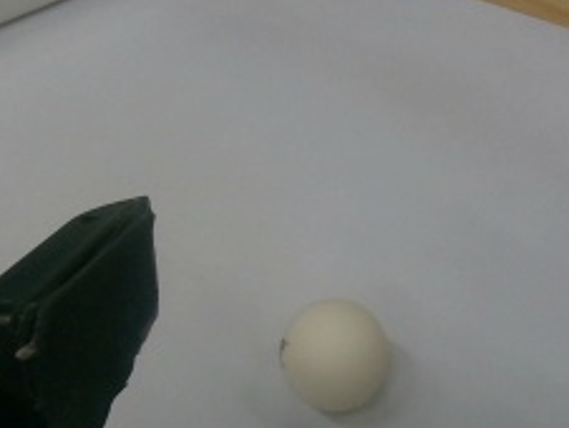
- Could you estimate how far the small off-white ball is from the camera? Measure in cm. Reply in plain English.
- Close to 18.9 centimeters.
- Give me the width of the small off-white ball, please. Measure in cm. Reply in plain English.
- About 3.8 centimeters.
- Give the depth of the white table sheet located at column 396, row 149 relative to the camera. Measure in cm. Reply in plain English.
- 31.4 centimeters or so.
